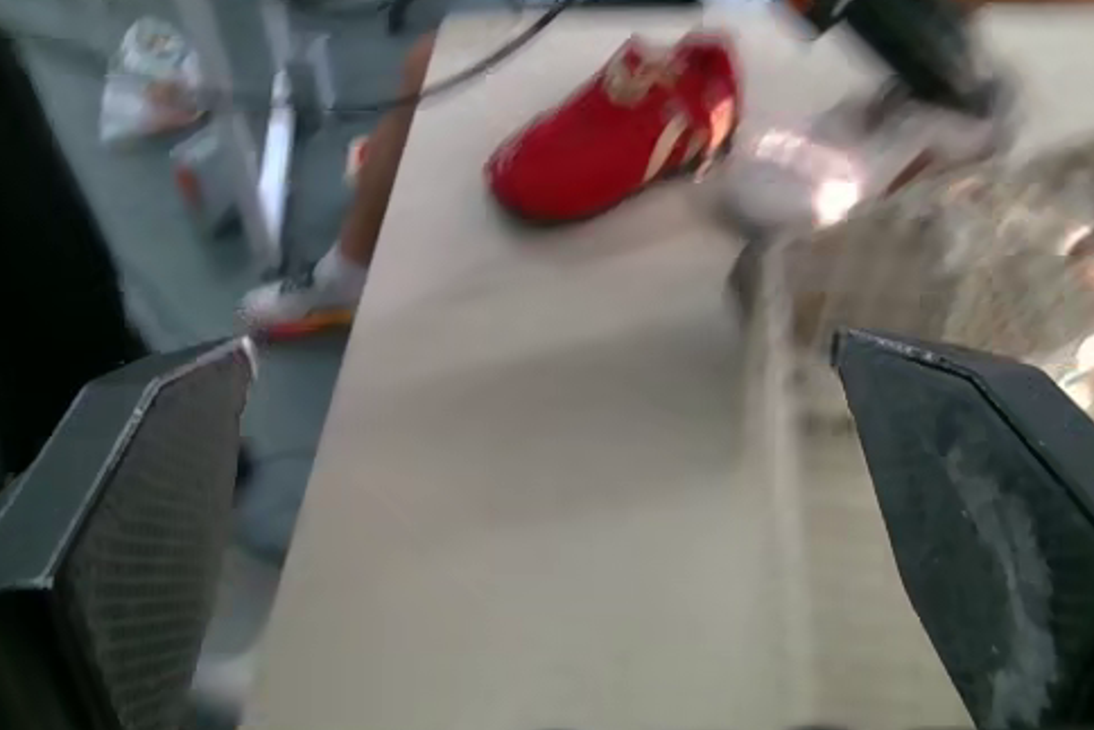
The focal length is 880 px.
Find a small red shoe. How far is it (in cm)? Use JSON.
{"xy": [654, 114], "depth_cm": 46.4}
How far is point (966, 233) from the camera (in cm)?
28.1
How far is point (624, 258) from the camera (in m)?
0.459
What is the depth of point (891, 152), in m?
0.424
